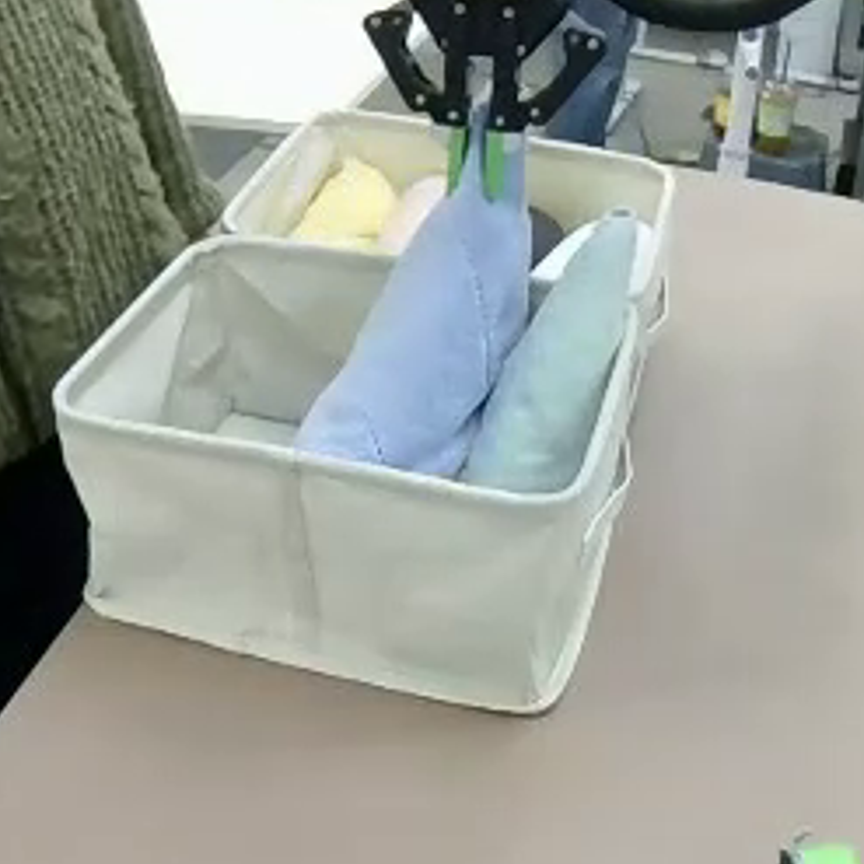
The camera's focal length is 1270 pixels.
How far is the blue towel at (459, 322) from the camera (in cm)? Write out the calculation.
Physical size: about 7.5 cm
Opposite edges: (389, 282), (510, 352)
Size in the image = sqrt((510 - 389)^2 + (352 - 282)^2) = 140 px
Depth = focal length * physical size / size in the image = 1270 * 7.5 / 140 = 68.0 cm
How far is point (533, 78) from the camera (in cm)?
64.9
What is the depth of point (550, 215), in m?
0.940
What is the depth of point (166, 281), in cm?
75.7
